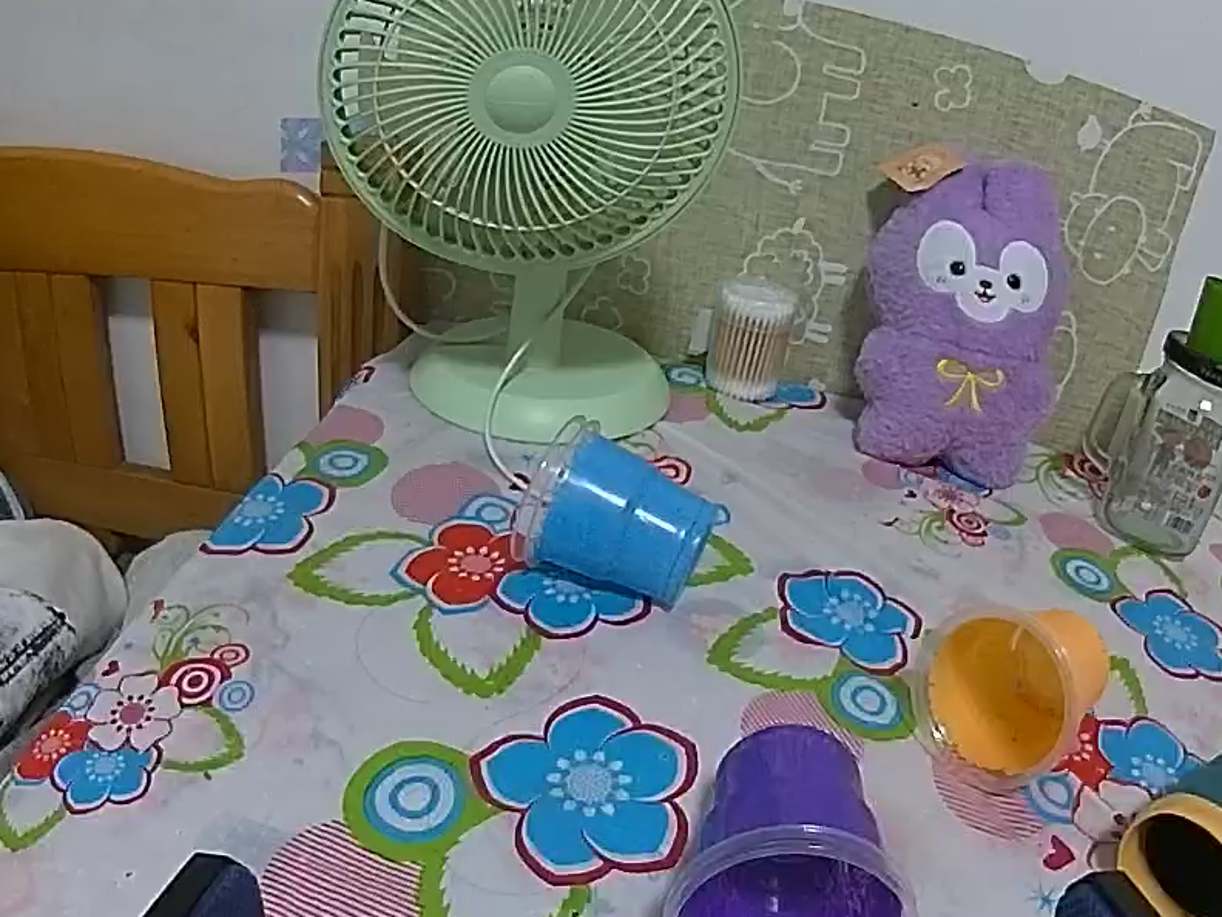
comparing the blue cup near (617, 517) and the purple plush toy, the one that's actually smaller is the blue cup.
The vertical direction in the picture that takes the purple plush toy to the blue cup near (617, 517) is down.
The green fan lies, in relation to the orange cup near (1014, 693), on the left side of it in the image.
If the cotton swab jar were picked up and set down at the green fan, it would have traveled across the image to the left.
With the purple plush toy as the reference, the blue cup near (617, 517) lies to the left in the picture.
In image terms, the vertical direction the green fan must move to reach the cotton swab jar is down.
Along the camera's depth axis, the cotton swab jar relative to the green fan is farther.
